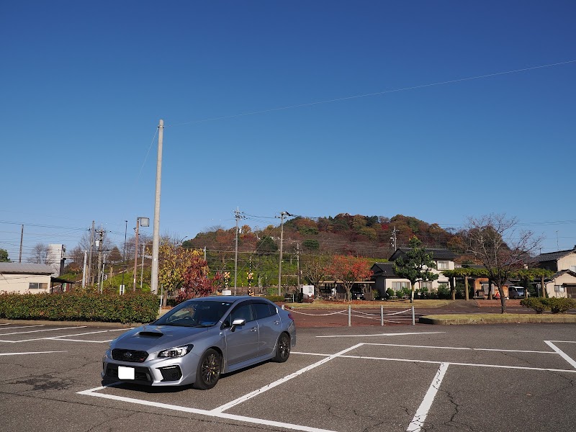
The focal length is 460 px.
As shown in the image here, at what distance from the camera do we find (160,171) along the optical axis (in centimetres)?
1816

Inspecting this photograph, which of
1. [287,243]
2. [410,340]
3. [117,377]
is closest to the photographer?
[117,377]

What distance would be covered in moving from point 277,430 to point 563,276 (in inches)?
2396

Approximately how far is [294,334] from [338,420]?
4.47 m

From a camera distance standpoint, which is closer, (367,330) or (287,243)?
(367,330)

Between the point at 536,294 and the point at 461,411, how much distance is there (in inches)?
2159

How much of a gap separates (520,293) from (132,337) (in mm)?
57717

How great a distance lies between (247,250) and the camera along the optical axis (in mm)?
72562

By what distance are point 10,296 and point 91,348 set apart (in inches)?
419

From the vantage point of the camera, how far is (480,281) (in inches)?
2429

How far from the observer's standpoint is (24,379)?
777cm

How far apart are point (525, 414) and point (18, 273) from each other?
1608 inches

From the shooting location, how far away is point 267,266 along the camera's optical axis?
65500mm

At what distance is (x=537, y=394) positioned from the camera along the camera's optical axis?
682 cm

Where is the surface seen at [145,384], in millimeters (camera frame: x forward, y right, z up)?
(6512, -2006, -2369)

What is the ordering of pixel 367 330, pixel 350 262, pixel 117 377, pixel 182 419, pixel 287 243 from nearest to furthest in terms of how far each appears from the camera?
pixel 182 419, pixel 117 377, pixel 367 330, pixel 350 262, pixel 287 243

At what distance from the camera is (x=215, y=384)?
23.9ft

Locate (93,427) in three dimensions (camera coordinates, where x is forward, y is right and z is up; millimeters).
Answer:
(5184, -2176, -2361)

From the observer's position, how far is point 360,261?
4850 centimetres

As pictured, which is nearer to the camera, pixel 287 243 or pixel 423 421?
pixel 423 421

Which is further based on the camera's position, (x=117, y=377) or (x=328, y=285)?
(x=328, y=285)

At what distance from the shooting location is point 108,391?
688 cm

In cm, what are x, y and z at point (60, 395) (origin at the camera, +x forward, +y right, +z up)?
(661, -324, -256)
